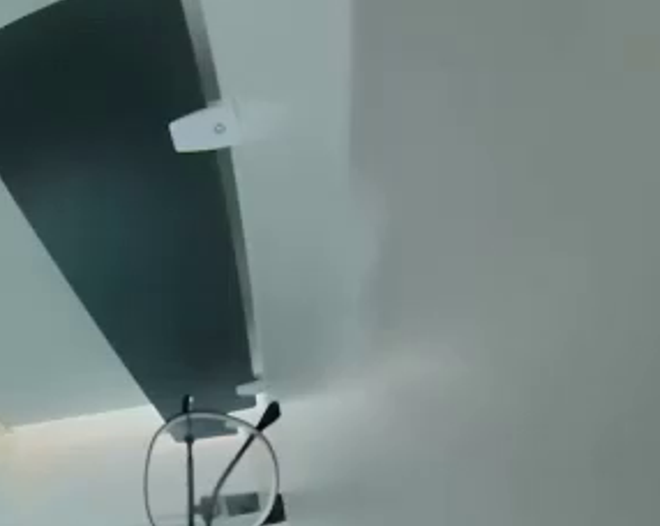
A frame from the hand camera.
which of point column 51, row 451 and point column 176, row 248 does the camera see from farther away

Point column 51, row 451 is farther.

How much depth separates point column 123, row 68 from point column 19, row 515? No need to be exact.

12 inches more distance.

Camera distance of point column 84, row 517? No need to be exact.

26 inches, roughly.

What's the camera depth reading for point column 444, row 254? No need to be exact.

About 4 inches.

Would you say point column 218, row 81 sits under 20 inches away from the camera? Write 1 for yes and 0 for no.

1

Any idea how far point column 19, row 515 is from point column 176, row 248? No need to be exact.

Around 43 inches, point to point.

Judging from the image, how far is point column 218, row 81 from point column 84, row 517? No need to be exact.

About 44 inches apart.

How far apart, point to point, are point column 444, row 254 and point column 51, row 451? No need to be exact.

Just about 50 inches.

